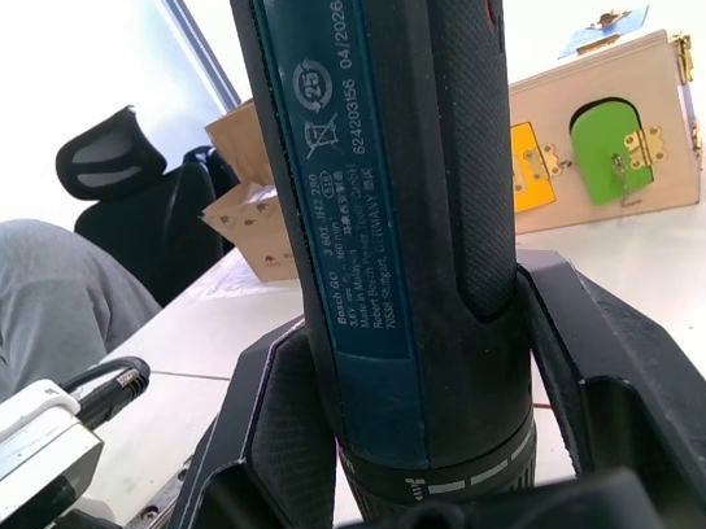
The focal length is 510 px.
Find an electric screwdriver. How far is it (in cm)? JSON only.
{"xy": [379, 77], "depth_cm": 5.7}
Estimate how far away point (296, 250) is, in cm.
7.0
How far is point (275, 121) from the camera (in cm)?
6.3
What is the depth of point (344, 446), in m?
0.084
